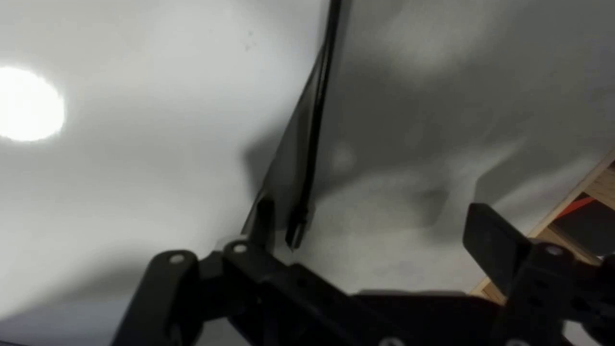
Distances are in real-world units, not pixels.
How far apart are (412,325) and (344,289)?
0.112 meters

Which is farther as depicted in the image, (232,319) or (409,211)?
(409,211)

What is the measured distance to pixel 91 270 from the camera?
0.520 ft

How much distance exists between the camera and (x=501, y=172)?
0.163 meters

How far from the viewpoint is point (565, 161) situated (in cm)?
16.5

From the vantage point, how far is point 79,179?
0.133 meters

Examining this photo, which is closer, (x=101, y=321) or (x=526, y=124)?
(x=526, y=124)

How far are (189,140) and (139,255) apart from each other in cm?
6.4

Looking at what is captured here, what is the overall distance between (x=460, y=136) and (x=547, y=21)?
0.162 ft

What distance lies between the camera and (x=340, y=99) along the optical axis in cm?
13.1

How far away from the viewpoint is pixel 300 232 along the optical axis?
0.156 m

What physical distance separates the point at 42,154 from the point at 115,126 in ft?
0.095

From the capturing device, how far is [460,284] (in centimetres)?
20.7

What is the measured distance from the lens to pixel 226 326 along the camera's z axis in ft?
0.653

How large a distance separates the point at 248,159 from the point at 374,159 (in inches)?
2.06

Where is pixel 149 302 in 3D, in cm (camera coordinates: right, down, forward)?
(-4.0, 3.2, 8.9)

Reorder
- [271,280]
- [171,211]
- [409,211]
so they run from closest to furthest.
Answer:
1. [271,280]
2. [171,211]
3. [409,211]

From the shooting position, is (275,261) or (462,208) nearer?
(275,261)

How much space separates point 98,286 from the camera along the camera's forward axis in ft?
0.539

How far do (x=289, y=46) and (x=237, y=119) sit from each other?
3.2cm

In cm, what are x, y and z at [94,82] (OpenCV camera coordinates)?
(-6.9, -3.0, 11.5)

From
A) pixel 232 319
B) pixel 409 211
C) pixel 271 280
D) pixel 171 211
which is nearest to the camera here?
pixel 271 280

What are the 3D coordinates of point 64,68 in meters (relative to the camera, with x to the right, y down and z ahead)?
(-0.077, -0.034, 0.111)
